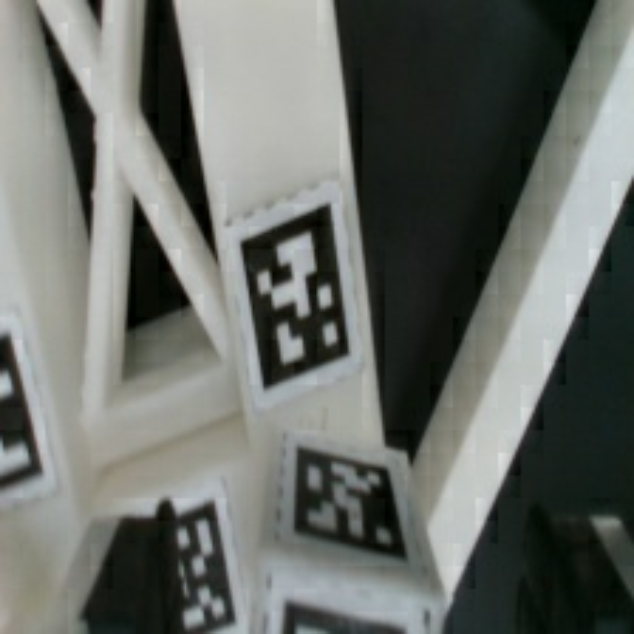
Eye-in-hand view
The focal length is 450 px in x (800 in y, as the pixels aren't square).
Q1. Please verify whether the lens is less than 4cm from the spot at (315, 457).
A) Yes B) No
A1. B)

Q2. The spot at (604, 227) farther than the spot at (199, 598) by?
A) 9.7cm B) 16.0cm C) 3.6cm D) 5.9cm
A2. D)

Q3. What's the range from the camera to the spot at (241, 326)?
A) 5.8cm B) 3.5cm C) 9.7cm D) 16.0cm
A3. C)

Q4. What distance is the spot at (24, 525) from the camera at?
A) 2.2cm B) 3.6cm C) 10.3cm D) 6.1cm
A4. C)

